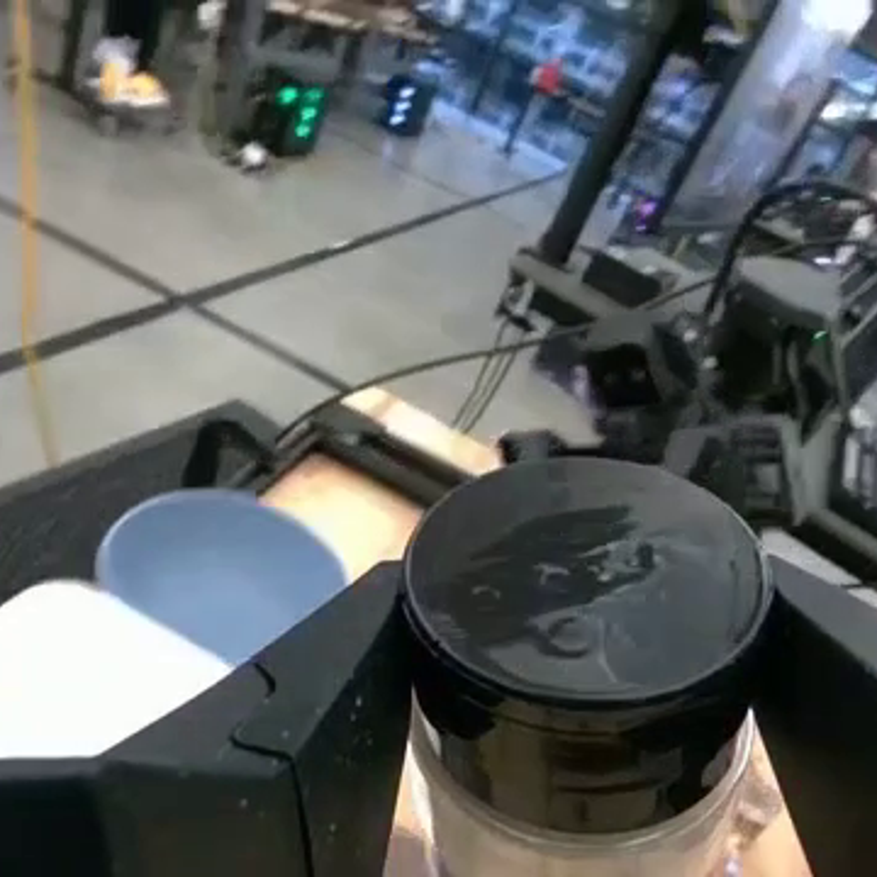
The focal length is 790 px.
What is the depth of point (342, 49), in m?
4.556
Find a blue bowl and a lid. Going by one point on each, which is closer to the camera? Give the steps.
Blue bowl: at (210, 561), depth ≈ 52.3 cm
Lid: at (583, 568), depth ≈ 8.9 cm
Comparison: 8.9 < 52.3
Closer to the camera: lid
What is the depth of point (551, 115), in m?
4.982
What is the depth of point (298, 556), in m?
0.532
